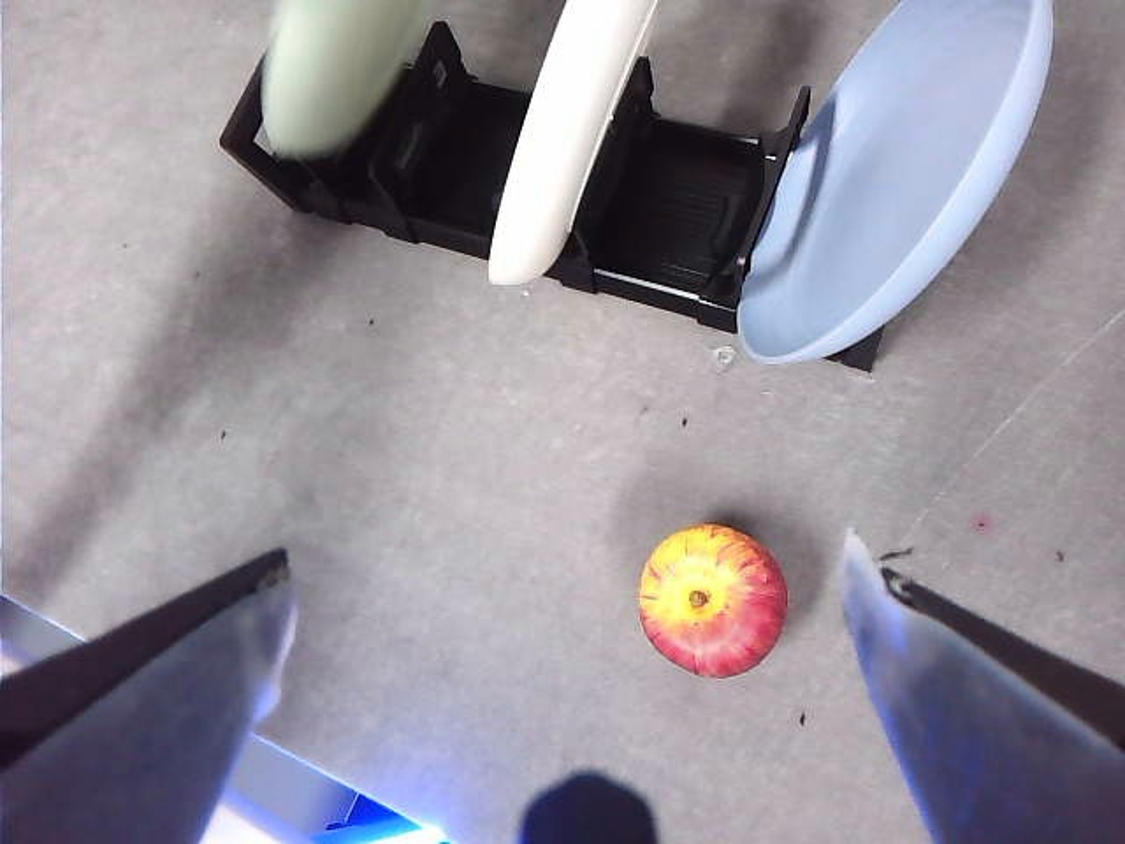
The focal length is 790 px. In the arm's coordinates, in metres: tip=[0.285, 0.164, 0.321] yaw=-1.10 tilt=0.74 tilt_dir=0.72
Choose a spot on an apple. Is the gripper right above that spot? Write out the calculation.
Apple: pixel (712, 598)
Spot straight below the gripper: (698, 659)
Error right in the image ~ 0.012 m
Error up in the image ~ 0.023 m
Image right, in the arm's axes = (cos(yaw), sin(yaw)) = (cos(-1.10), sin(-1.10)) = (0.454, -0.891)
Image up, in the arm's axes = (-sin(yaw), cos(yaw)) = (0.891, 0.454)
Move = error right * image right + error up * image up = 0.012 * (0.454, -0.891) + 0.023 * (0.891, 0.454) = (0.026, 0.000) m
Goal = tip + move = (0.285, 0.164) + (0.026, 0.000) = (0.311, 0.164) m
Length of the move = sqrt(0.026**2 + 0.000**2) = 0.026 m
Lined up (within 0.02 m)? 0.026 >= 0.02, so no
